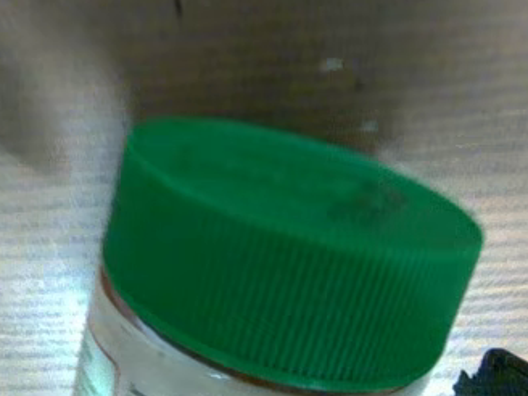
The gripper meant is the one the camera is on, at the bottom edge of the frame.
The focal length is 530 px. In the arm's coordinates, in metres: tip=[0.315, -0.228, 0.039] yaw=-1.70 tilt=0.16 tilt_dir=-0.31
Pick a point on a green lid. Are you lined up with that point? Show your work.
Green lid: pixel (290, 256)
Going straight down, the gripper lands at: (222, 378)
Error right in the picture ≈ 0.009 m
Error up in the picture ≈ 0.029 m
Picture right, in the arm's axes = (cos(yaw), sin(yaw)) = (cos(-1.70), sin(-1.70)) = (-0.129, -0.992)
Picture up, in the arm's axes = (-sin(yaw), cos(yaw)) = (0.992, -0.129)
Move = error right × picture right + error up × picture up = 0.009 × (-0.129, -0.992) + 0.029 × (0.992, -0.129) = (0.028, -0.013) m
New position = tip + move = (0.315, -0.228) + (0.028, -0.013) = (0.343, -0.241) m
Distance to move = √(0.028² + (-0.013)²) = 0.031 m
Lined up (within 0.02 m)? 0.031 ≥ 0.02, so no
